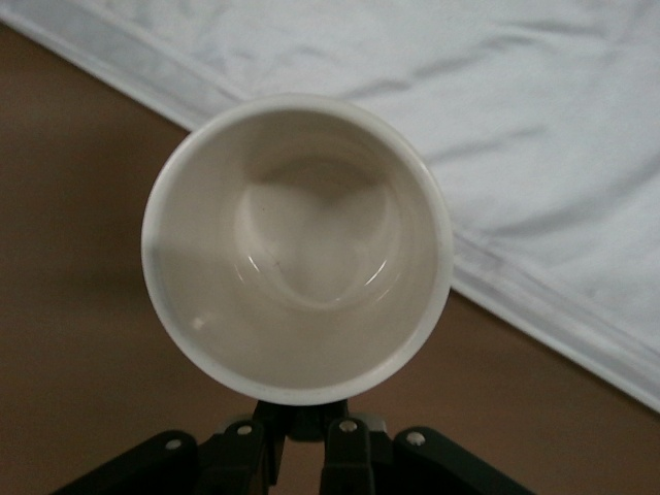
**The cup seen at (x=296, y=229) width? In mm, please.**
Roughly 96 mm.

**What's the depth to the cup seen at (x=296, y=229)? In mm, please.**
Roughly 208 mm.

